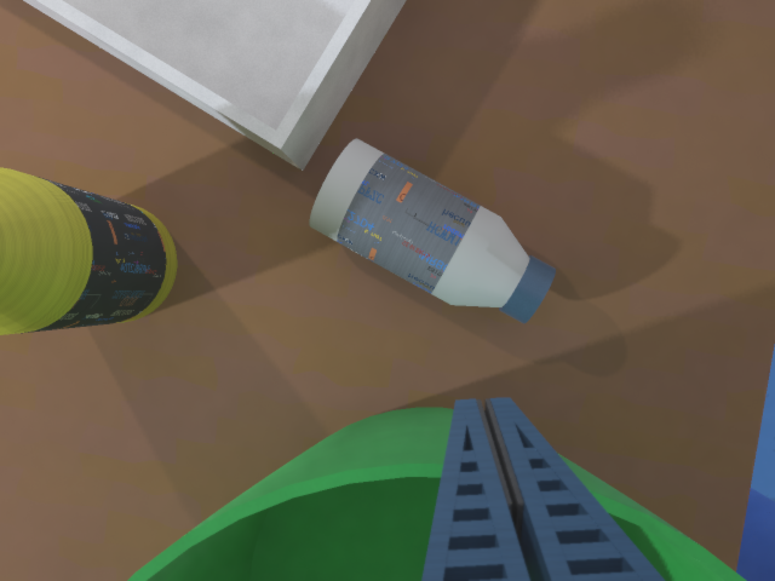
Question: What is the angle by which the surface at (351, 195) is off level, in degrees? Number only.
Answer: 7

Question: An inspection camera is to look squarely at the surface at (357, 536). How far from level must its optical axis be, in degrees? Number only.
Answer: 90

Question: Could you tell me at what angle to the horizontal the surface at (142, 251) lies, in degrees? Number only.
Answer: 90

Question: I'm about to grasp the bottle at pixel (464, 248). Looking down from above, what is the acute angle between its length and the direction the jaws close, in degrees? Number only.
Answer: 31

